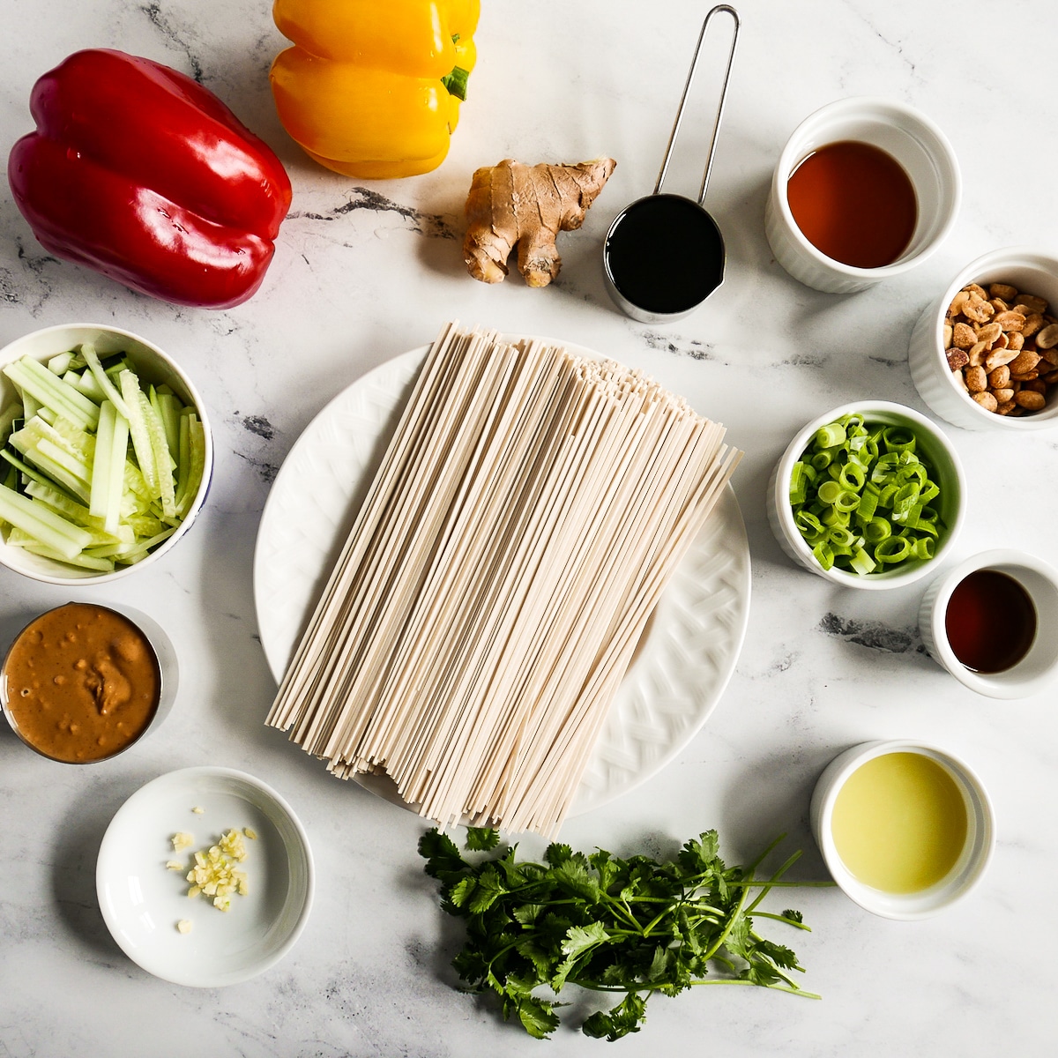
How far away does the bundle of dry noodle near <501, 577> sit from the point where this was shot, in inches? 17 inches
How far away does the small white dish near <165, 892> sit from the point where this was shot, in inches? 18 inches
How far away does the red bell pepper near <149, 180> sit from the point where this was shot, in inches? 17 inches
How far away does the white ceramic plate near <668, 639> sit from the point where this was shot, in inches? 17 inches
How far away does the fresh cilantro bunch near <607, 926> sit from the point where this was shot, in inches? 18 inches
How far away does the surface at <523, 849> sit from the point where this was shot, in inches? 19 inches
